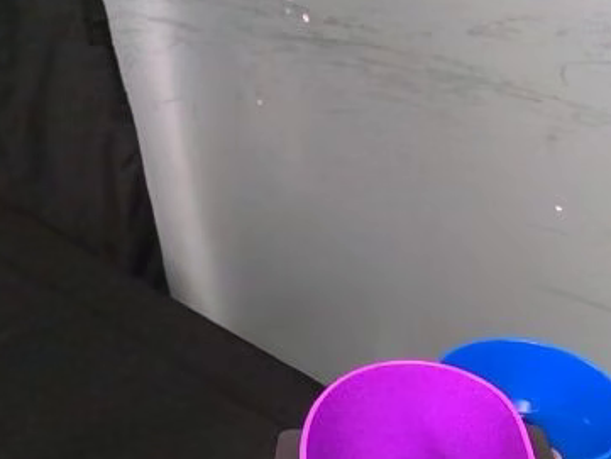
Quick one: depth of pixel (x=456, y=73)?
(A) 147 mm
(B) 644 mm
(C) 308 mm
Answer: (B)
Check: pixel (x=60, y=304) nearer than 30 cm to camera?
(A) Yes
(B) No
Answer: (B)
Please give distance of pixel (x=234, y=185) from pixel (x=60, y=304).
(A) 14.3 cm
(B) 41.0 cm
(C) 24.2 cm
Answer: (B)
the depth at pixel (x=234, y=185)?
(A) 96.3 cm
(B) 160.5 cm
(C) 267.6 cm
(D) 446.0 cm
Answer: (A)
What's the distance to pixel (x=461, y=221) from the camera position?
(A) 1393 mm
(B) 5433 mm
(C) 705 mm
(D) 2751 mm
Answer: (C)
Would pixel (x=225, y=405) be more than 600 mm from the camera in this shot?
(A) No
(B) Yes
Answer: (A)
